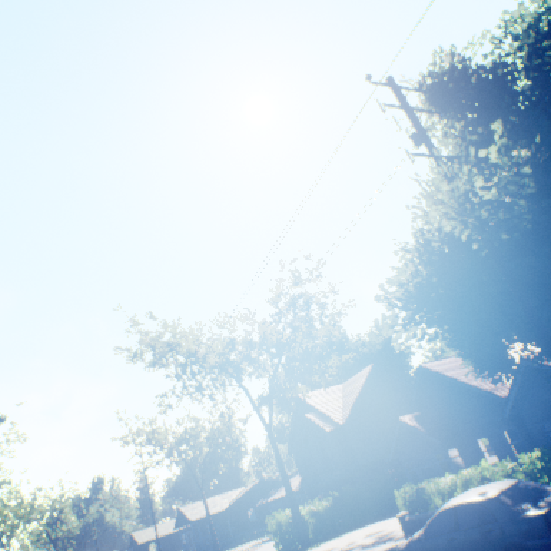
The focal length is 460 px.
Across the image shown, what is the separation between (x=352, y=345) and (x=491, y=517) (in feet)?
223

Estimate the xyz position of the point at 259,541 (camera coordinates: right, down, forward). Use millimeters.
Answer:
(-1676, 28497, 47438)

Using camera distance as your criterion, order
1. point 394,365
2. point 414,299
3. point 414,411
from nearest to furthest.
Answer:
point 414,299
point 414,411
point 394,365

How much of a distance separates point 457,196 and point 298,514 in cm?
2487

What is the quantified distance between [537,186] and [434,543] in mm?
8239

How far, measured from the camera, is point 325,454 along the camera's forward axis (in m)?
40.1

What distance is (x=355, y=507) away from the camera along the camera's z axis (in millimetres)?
31329

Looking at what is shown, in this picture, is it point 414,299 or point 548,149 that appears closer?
point 548,149

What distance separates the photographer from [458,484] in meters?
15.7

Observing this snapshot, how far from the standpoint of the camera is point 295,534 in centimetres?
2804

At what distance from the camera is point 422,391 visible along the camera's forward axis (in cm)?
2972

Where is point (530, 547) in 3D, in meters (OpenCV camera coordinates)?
(4.92, 5.27, 8.61)

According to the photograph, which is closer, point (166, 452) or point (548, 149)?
point (548, 149)

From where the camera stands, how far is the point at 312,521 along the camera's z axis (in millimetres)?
29666

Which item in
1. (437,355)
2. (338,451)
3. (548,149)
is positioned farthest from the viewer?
(437,355)

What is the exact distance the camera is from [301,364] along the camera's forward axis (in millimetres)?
30840

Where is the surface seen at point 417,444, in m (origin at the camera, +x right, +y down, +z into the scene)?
(9.07, 10.91, 28.87)

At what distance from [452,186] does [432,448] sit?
22643mm

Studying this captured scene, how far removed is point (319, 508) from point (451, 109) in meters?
25.5

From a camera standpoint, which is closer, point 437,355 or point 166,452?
point 166,452

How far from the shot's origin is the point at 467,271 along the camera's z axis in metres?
13.3

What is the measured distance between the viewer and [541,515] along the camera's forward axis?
8566mm

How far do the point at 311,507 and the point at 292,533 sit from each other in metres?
2.10
